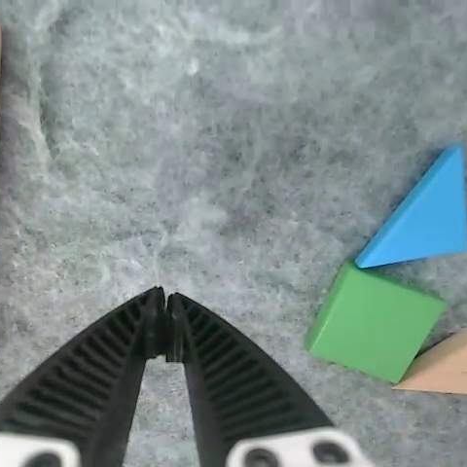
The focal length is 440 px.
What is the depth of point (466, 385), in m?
0.163
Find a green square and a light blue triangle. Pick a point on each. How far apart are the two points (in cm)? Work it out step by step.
Green square: at (374, 323), depth ≈ 15.5 cm
Light blue triangle: at (427, 226), depth ≈ 14.2 cm
Gap in the image plane ≈ 3.6 cm
Depth gap = 15.5 − 14.2 = 1.3 cm
Total distance = √(gap in the image plane² + depth gap²) = √(3.6² + 1.3²) = 3.8 cm
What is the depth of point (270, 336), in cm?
16.7
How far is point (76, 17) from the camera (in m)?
0.131
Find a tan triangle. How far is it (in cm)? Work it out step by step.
Position in the image: (459, 365)
Edges: (447, 392), (449, 337)
Size in the image = √((449 − 447)² + (392 − 337)²) = 55 px
Actual size ≈ 2.1 cm
Distance from the camera = focal length × actual size ÷ size in the image = 440 × 2.1 ÷ 55 = 16.8 cm
